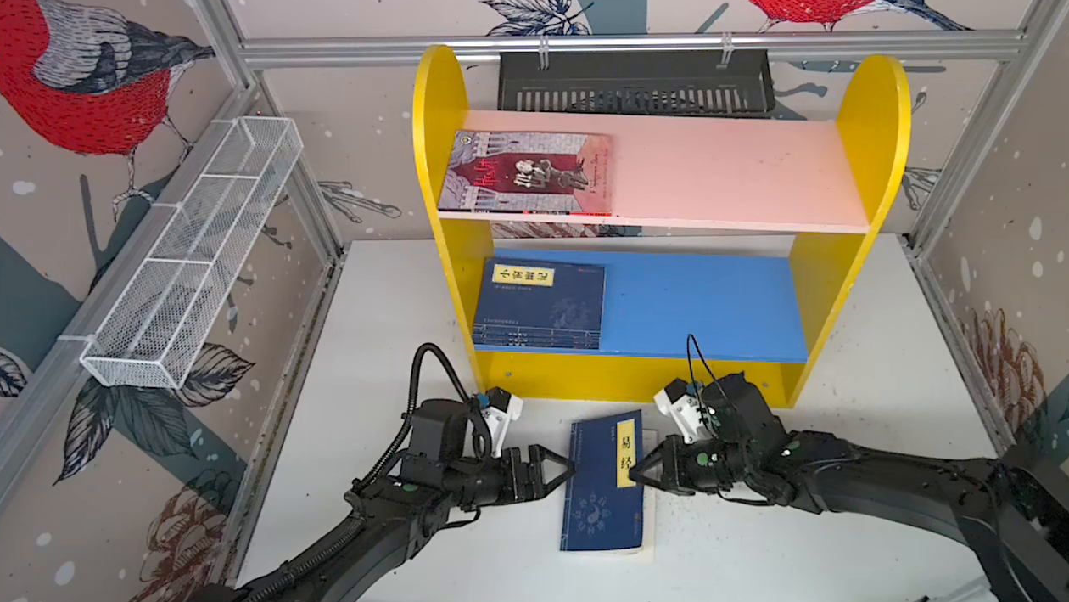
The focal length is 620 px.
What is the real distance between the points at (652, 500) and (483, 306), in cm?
37.3
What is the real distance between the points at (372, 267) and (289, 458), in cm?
40.2
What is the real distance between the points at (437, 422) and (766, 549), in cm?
48.9
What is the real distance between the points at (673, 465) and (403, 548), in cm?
32.3
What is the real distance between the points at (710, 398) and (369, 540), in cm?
38.6
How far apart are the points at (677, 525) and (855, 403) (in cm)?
36.2
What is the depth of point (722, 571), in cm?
85.0
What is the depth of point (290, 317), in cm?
113.7
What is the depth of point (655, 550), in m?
0.853
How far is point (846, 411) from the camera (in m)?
0.989
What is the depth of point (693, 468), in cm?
75.9
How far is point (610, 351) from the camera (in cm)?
89.7
